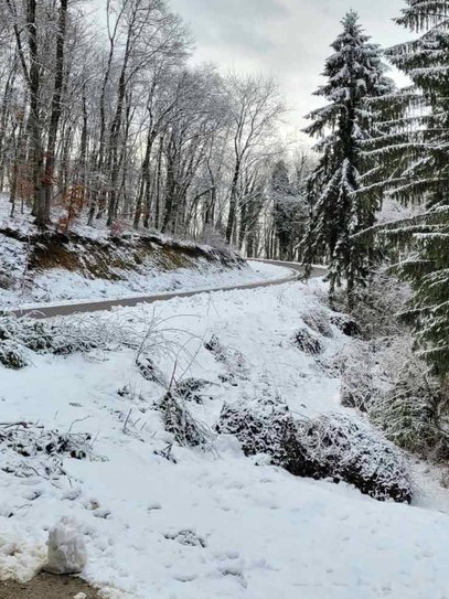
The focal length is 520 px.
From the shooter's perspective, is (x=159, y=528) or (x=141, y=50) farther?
(x=141, y=50)

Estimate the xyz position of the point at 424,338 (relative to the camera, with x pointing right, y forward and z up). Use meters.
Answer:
(4.32, 11.03, -0.84)

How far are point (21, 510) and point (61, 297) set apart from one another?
14029mm

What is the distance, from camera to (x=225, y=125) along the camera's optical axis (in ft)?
136

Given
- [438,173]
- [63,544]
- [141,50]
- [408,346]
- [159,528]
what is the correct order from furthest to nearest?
[141,50] → [408,346] → [438,173] → [159,528] → [63,544]

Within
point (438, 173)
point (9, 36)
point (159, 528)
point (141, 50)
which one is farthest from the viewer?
point (141, 50)

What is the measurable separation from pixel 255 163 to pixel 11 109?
28.7 metres

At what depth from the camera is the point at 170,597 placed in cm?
360

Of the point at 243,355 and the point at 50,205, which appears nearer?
the point at 243,355

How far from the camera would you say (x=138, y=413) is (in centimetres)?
742

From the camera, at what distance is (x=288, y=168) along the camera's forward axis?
64.2 meters

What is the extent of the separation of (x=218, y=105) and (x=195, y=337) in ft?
101

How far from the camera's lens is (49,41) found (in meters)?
21.7

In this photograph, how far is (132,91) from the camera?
3278 centimetres

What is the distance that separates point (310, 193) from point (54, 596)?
924 inches

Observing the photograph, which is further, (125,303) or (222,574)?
(125,303)

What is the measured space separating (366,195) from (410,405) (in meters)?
5.38

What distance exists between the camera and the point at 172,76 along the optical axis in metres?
33.5

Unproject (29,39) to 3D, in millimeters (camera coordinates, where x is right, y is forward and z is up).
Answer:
(-7611, 20736, 10153)

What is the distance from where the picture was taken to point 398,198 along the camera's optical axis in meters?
12.8

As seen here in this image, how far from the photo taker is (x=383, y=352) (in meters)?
15.7

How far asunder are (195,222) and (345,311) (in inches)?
1128

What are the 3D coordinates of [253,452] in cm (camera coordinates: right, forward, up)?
(42, 748, -225)
